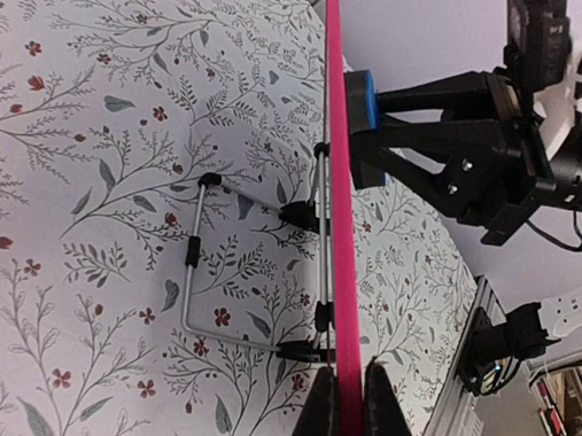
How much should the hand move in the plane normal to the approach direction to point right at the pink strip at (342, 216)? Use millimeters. left 3 mm; up 27 mm
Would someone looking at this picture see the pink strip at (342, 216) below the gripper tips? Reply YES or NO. NO
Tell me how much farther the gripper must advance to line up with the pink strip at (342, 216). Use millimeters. 40 mm
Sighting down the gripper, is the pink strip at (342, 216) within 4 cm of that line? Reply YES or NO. YES
